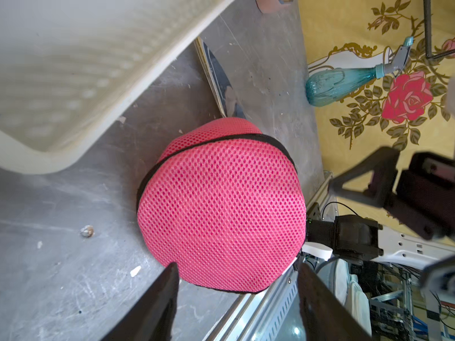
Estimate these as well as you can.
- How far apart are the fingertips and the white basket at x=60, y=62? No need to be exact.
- 20cm, roughly.
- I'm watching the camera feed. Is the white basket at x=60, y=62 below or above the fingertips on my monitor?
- In the photo, the white basket at x=60, y=62 is above the fingertips.
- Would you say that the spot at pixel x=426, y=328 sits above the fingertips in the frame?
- No.
